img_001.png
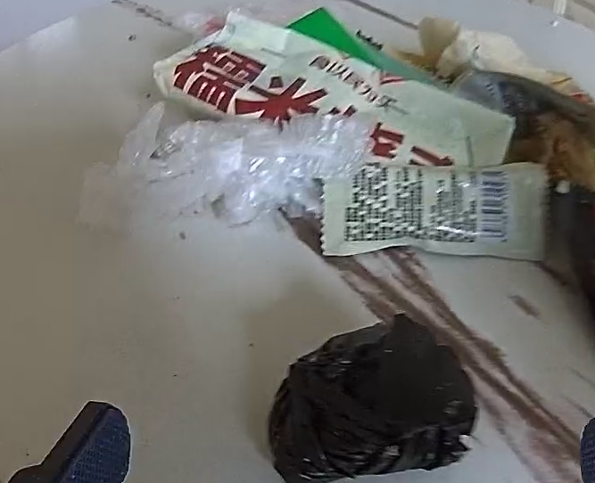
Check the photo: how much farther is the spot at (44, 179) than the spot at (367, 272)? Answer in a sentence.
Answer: The gap is 0.051 meters.
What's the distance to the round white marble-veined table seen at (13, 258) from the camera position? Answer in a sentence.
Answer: The camera is 0.229 meters from the round white marble-veined table seen at (13, 258).
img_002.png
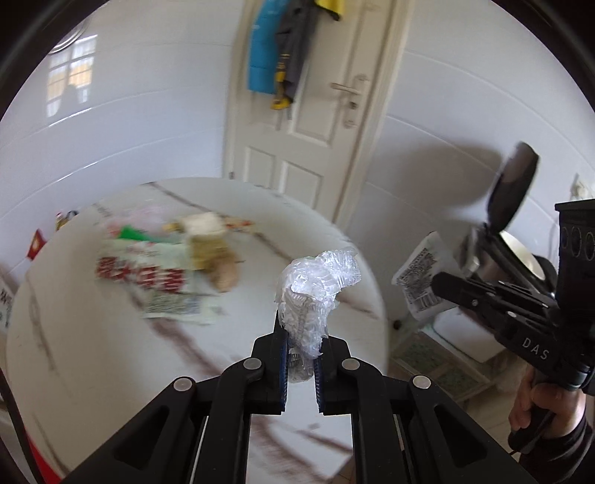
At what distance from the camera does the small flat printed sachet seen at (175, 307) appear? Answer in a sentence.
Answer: Its depth is about 0.245 meters.
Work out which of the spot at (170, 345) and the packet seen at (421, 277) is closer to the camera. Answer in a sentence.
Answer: The packet seen at (421, 277) is in front.
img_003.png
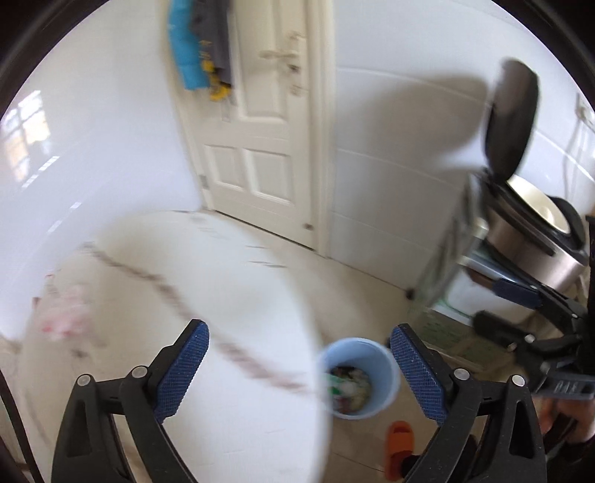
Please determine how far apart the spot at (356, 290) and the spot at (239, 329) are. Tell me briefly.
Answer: Approximately 0.927 meters.
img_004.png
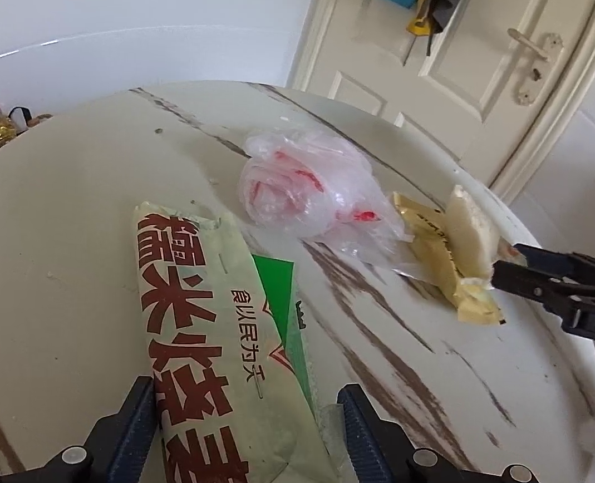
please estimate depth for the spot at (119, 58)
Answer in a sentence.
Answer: It's roughly 0.949 meters from the lens.
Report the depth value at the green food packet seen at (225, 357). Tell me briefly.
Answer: Somewhere near 0.122 meters.
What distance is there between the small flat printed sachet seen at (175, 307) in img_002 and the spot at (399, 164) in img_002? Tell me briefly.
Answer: About 0.895 meters.
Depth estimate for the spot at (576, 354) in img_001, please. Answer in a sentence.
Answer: Its depth is about 0.189 meters.
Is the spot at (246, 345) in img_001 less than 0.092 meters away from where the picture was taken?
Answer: no
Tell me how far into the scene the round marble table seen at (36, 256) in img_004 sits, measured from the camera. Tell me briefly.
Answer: Somewhere near 0.155 meters.
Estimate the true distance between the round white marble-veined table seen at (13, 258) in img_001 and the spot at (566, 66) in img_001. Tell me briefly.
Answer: About 0.367 meters, straight-line.
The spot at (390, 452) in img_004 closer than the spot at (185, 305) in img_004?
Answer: yes
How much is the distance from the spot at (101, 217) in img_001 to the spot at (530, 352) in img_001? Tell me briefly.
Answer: Best guess: 0.190 meters.
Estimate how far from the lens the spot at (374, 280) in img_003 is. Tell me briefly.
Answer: 1.093 meters.
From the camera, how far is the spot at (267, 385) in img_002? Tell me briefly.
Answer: About 0.071 meters from the camera.
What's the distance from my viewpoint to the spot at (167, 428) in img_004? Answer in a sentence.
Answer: That's 0.096 meters.
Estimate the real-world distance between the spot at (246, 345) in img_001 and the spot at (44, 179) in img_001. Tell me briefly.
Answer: About 0.156 meters apart.
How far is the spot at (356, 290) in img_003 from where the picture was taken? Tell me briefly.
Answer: Roughly 1.065 meters from the viewpoint.
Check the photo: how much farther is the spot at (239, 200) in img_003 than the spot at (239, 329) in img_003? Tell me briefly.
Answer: Around 1.106 meters deeper.
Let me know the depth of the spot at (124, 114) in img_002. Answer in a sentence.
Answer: The camera is 0.770 meters from the spot at (124, 114) in img_002.
